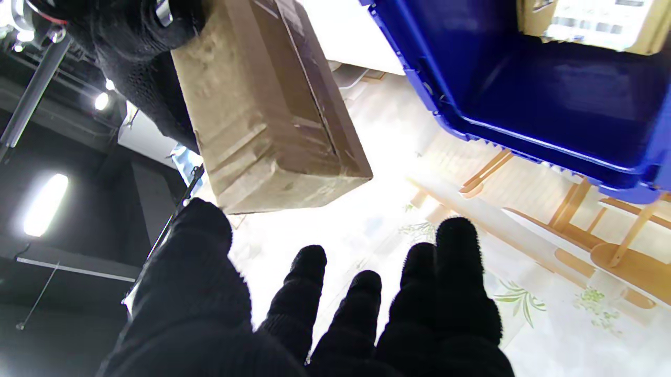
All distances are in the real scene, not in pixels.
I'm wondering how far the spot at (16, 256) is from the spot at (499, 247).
approximately 3.69 m
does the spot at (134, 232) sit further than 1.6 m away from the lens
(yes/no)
yes
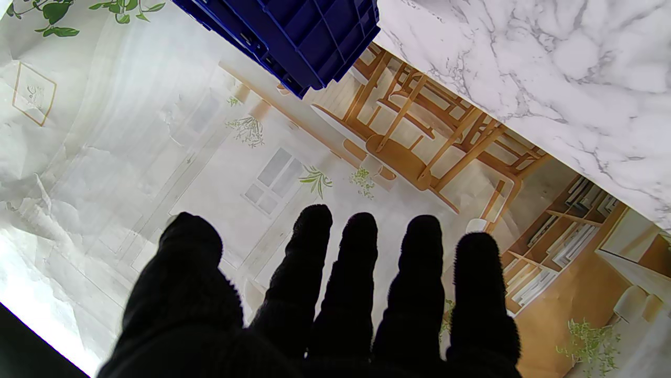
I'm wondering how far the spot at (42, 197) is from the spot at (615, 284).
approximately 1.38 m
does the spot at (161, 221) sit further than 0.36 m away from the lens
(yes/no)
yes
